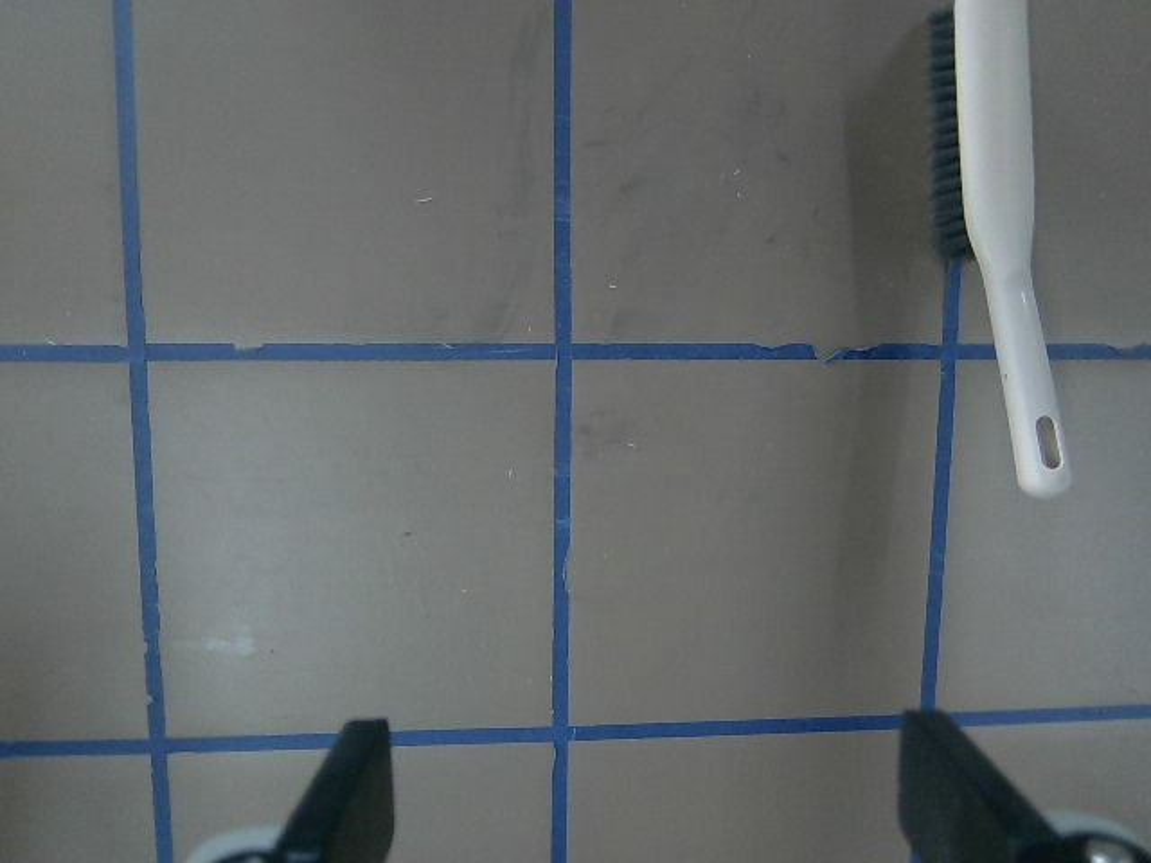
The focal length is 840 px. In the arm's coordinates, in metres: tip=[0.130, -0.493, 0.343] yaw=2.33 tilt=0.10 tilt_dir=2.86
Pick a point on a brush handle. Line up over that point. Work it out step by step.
Brush handle: at (993, 62)
Spot straight below the gripper: (557, 499)
Offset right in the picture ≈ 0.231 m
Offset up in the picture ≈ 0.233 m
Picture right, in the arm's axes = (cos(yaw), sin(yaw)) = (cos(2.33), sin(2.33)) = (-0.688, 0.725)
Picture up, in the arm's axes = (-sin(yaw), cos(yaw)) = (-0.725, -0.688)
Move = offset right × picture right + offset up × picture up = 0.231 × (-0.688, 0.725) + 0.233 × (-0.725, -0.688) = (-0.328, 0.007) m
Target = tip + move = (0.130, -0.493) + (-0.328, 0.007) = (-0.198, -0.486) m
Length of the move = √((-0.328)² + 0.007²) = 0.328 m
Lined up before moving (within 0.02 m)? 0.328 ≥ 0.02, so no
